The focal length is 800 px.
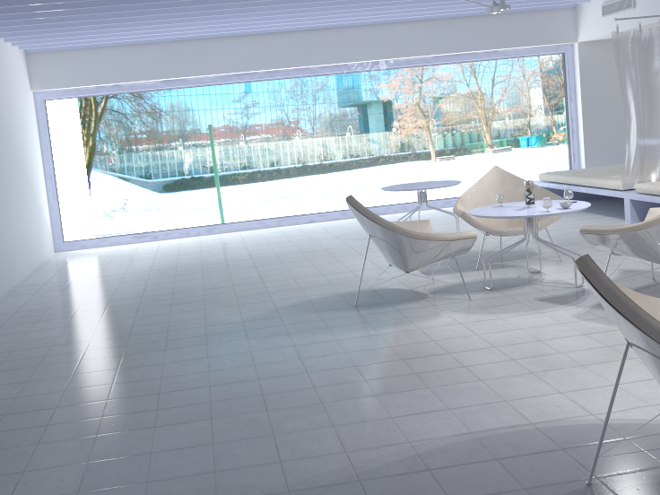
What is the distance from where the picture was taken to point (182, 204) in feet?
38.2

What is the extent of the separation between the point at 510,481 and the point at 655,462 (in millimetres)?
504

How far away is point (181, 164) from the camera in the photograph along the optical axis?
11578 mm

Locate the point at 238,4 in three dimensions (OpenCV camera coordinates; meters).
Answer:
(-0.89, -2.37, 7.64)

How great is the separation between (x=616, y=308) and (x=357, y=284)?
3838 millimetres

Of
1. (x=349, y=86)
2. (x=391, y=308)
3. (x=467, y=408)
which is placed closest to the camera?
(x=467, y=408)

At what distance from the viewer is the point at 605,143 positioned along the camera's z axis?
10.7 metres

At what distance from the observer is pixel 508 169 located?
1244cm

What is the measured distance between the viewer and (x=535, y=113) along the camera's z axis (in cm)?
1239

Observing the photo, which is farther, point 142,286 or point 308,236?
point 308,236

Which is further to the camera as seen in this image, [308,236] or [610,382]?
[308,236]

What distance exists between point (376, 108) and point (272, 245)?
13.4ft

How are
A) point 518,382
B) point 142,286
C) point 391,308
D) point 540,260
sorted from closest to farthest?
point 518,382 → point 391,308 → point 540,260 → point 142,286

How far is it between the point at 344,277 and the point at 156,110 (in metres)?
6.00

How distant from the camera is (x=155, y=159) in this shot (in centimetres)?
1150

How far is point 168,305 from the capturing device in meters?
6.06

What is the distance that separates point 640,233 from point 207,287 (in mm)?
3454

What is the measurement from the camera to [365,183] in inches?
476

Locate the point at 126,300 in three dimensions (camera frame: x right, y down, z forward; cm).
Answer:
(-164, 43, 638)

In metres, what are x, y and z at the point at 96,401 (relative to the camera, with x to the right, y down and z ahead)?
(-1.16, 0.76, 3.94)

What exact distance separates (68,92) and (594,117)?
6832 mm

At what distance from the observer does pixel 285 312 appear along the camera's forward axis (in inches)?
215

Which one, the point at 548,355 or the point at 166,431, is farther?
the point at 548,355
